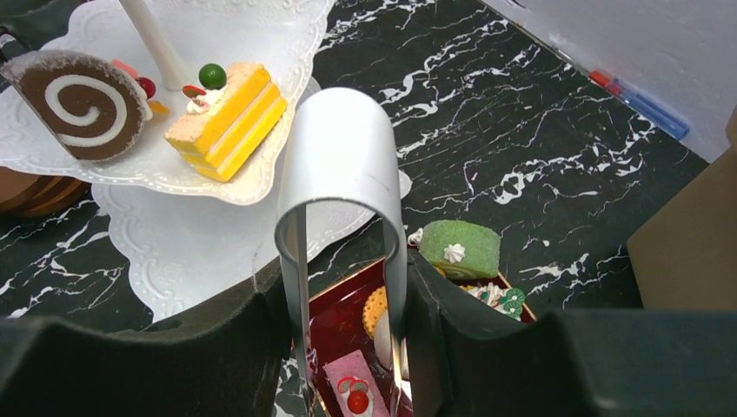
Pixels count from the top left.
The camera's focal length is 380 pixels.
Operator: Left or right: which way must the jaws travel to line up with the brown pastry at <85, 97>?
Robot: Left, judging by the image.
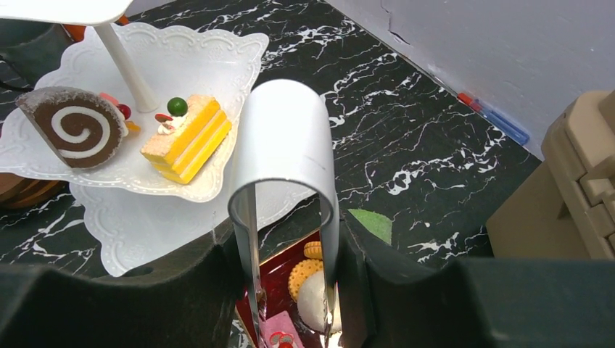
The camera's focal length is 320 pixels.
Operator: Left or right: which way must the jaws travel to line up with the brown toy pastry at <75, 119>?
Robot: Left, judging by the image.
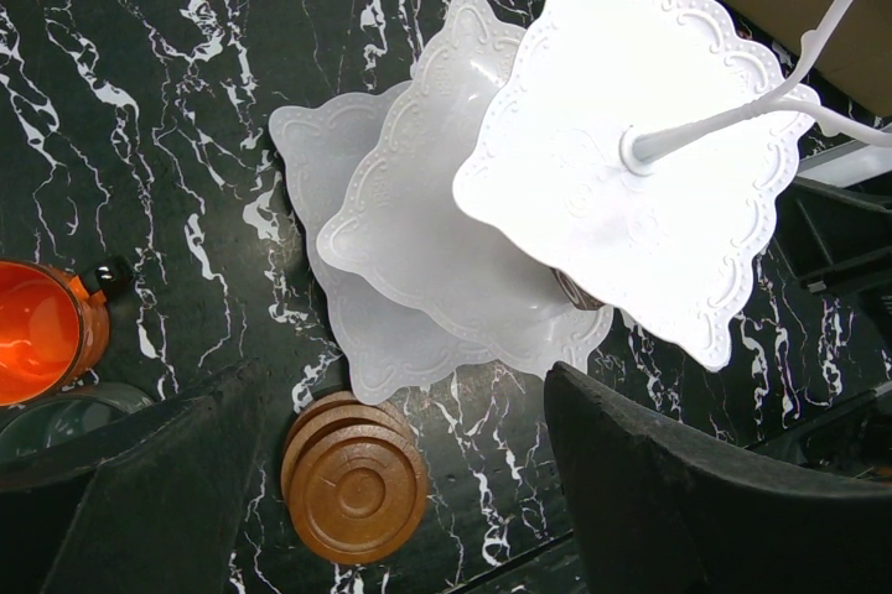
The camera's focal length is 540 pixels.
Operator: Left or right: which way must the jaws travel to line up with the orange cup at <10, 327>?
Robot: Left, judging by the image.
